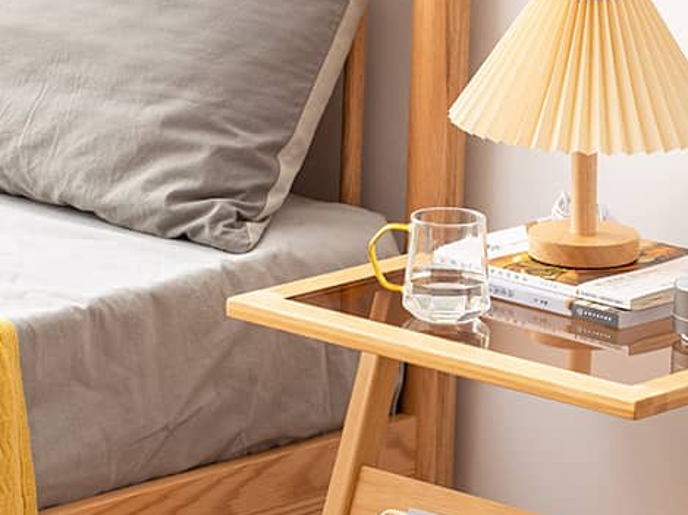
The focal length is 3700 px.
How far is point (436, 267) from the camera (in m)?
2.98
